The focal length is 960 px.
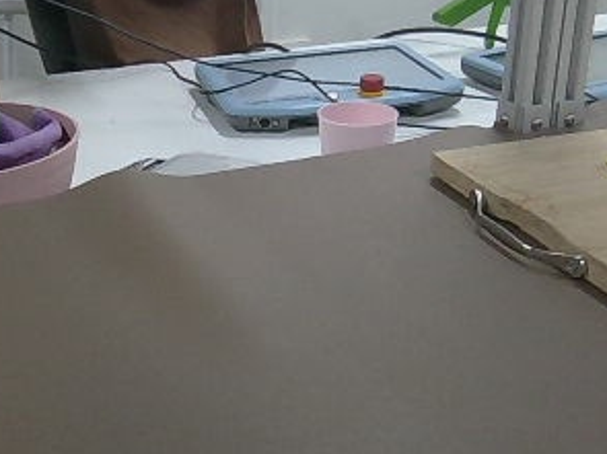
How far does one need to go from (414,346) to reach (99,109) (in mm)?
765

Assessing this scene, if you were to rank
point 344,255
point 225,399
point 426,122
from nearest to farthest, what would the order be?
point 225,399 < point 344,255 < point 426,122

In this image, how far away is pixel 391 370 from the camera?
1.532 feet

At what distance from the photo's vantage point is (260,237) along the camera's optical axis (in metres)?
0.601

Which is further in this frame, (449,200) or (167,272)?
(449,200)

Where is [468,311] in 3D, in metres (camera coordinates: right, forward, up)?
(0.089, 0.522, -0.046)

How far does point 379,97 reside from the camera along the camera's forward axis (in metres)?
1.101

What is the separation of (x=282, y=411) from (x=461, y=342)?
0.110m

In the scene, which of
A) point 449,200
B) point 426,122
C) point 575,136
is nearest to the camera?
point 449,200

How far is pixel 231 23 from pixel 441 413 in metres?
1.280

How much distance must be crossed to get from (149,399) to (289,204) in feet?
0.774

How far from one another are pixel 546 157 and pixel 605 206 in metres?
0.088

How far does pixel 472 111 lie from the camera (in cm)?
115.0

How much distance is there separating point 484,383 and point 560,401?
1.39 inches

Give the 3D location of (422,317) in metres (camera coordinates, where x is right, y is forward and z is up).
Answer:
(0.064, 0.515, -0.048)

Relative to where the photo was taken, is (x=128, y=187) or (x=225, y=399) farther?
(x=128, y=187)

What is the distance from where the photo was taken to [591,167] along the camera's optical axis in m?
0.669

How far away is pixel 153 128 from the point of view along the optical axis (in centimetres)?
109.7

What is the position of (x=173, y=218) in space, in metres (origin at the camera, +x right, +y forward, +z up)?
(-0.085, 0.625, 0.005)

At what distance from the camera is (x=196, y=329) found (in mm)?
500

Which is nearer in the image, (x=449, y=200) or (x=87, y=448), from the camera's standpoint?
(x=87, y=448)

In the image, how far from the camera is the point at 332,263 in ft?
1.872

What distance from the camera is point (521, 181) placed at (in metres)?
0.645
